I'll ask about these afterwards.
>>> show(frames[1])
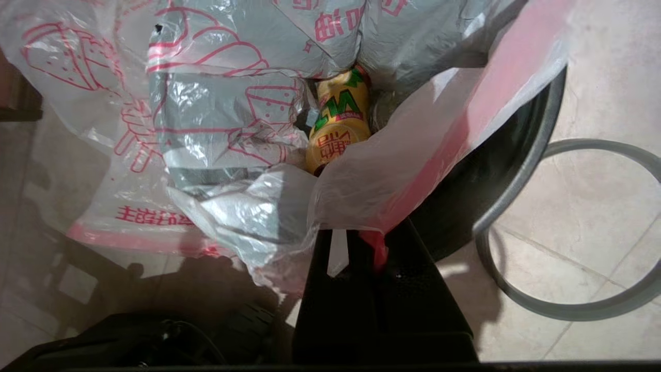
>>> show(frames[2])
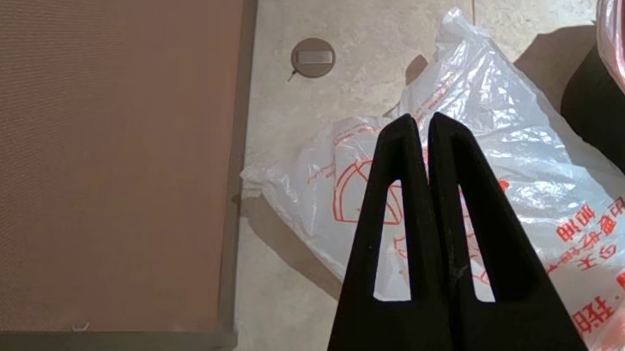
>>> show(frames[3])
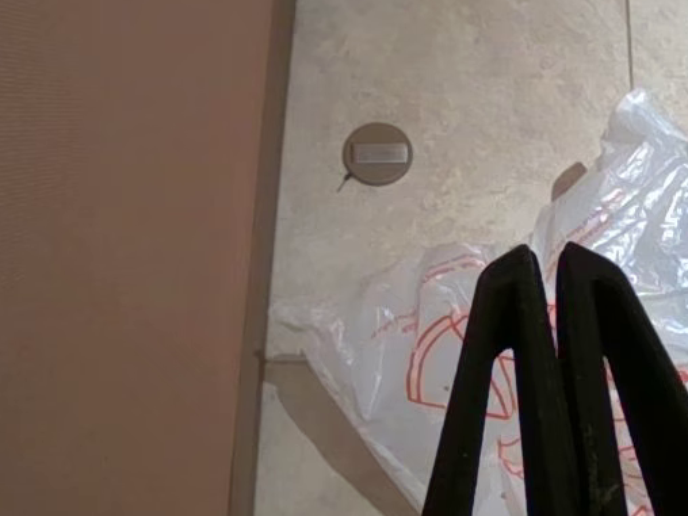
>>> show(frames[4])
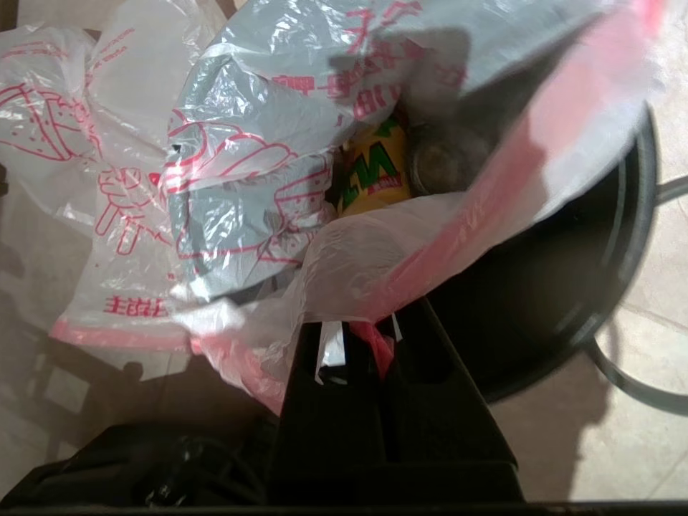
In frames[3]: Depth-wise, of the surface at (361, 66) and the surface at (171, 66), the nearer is the surface at (171, 66).
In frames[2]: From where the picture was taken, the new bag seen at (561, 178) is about 0.569 m away.
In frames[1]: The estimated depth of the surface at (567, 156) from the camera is 0.435 m.
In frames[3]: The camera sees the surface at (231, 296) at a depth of 0.606 m.
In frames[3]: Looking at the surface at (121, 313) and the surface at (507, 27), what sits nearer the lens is the surface at (121, 313).
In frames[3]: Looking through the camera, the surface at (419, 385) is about 0.542 m away.
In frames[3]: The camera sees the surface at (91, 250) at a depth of 0.397 m.
